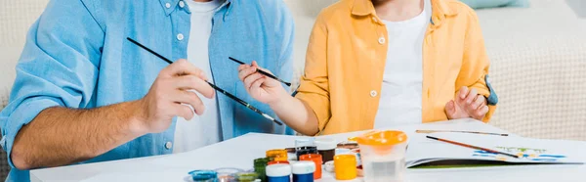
Input: Estimate the true distance between the point at (x=132, y=113) and the paintbrush at (x=212, y=86). Report lengths in metres.
Output: ~0.13 m
Input: Note to self: check how much farther the point at (x=348, y=64) is from the camera than the point at (x=132, y=113). Report lengths in metres.
Output: Around 0.44 m deeper.
Input: Tell me how far into the scene the paintbrush at (x=212, y=86) sits, measured from the camera. Report lengths in metres.
Output: Maybe 1.79 m.
Input: Using depth, how far is the point at (x=118, y=1) from the point at (x=418, y=49) (metres)?
Output: Straight line: 0.58 m.
